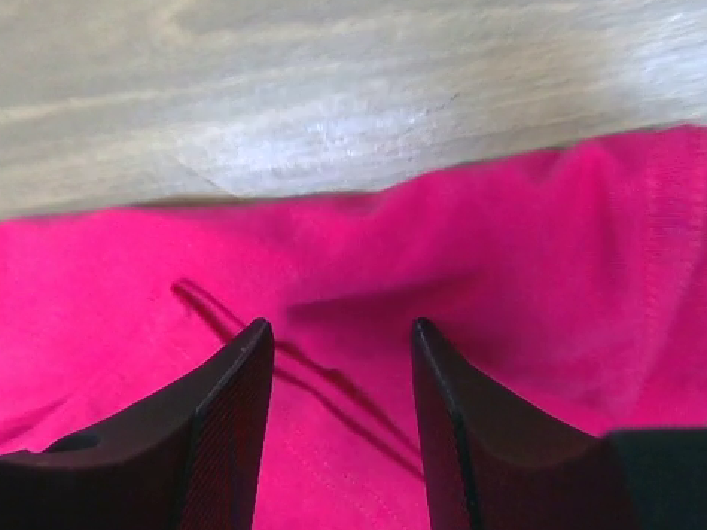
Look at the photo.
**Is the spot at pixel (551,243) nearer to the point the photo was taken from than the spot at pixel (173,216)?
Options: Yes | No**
Yes

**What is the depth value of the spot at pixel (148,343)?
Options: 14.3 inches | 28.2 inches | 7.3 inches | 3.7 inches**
7.3 inches

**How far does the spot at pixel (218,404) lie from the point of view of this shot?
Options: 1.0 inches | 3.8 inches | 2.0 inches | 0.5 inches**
3.8 inches

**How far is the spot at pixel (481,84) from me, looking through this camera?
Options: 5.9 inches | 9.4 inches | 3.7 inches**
5.9 inches

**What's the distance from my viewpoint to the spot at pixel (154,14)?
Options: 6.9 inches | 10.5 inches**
6.9 inches

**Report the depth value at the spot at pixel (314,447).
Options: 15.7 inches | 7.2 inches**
7.2 inches

